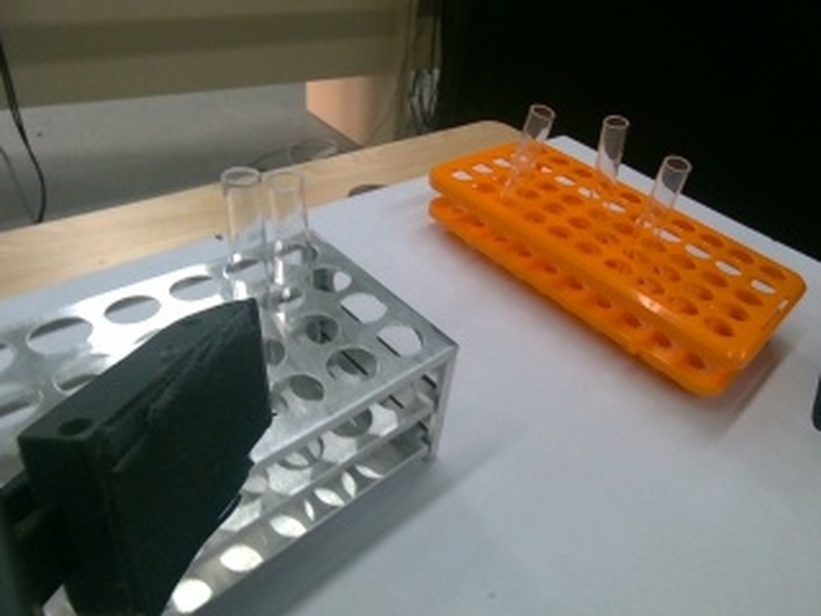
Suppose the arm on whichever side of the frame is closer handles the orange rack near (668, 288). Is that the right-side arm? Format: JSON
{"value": "yes"}
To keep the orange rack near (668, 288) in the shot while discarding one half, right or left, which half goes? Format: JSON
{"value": "left"}
